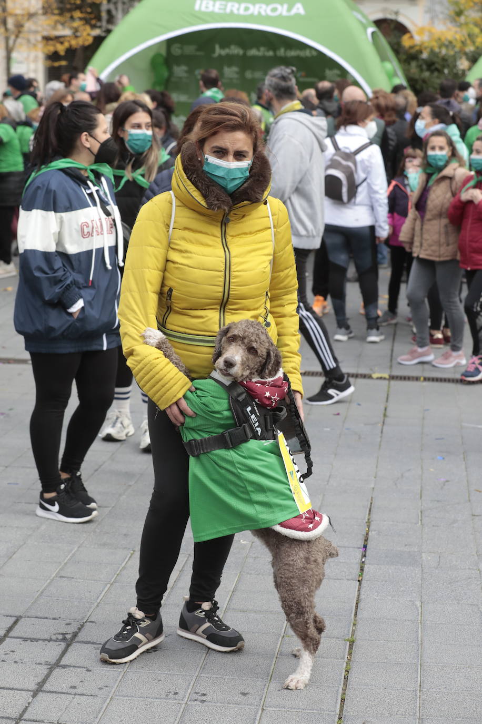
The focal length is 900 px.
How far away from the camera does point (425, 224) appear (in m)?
8.16

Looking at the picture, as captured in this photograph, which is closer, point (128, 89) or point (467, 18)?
point (128, 89)

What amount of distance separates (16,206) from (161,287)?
30.5 feet

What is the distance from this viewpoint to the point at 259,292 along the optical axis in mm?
3412

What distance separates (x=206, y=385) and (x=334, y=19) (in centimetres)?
1486

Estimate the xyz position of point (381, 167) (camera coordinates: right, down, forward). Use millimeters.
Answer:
(1359, -1872, 8734)

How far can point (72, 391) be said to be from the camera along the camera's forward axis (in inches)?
288

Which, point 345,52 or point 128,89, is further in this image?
point 345,52

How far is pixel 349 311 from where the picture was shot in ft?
34.5

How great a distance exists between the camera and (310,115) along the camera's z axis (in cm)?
734

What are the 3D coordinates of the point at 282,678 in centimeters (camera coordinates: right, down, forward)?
(16, 120, 344)

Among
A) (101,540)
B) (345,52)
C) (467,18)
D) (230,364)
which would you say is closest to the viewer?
(230,364)

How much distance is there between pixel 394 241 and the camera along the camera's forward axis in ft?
31.6

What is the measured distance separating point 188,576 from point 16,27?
24226 mm

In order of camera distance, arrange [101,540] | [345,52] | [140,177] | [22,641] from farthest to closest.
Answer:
[345,52], [140,177], [101,540], [22,641]

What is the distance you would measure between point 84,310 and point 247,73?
1641 cm

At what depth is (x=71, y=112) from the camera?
4.79 m

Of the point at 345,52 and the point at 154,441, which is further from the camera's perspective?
the point at 345,52

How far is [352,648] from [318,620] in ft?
1.05

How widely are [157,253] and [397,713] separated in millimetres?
1849

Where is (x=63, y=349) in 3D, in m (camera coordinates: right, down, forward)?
(-0.93, -0.06, 4.74)

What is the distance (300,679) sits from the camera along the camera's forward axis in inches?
132

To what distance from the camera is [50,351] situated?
15.5 ft
